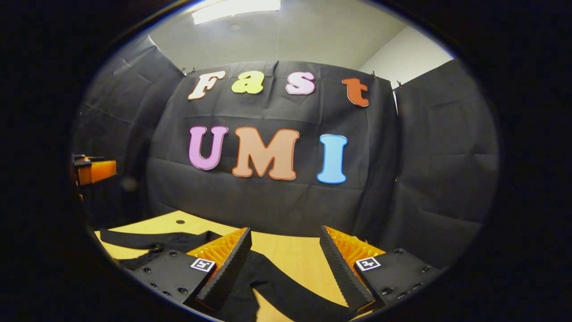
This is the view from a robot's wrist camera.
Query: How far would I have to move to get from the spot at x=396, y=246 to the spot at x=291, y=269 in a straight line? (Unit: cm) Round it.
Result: It comes to 78 centimetres.
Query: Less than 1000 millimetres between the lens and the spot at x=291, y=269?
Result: yes
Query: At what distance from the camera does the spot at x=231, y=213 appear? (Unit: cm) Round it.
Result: Roughly 80 centimetres from the viewpoint.
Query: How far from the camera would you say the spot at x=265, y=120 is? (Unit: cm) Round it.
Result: Approximately 81 centimetres.
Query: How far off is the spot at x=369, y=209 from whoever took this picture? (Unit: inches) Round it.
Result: I'd estimate 30 inches.
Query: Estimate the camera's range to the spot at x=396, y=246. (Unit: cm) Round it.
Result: Roughly 65 centimetres.
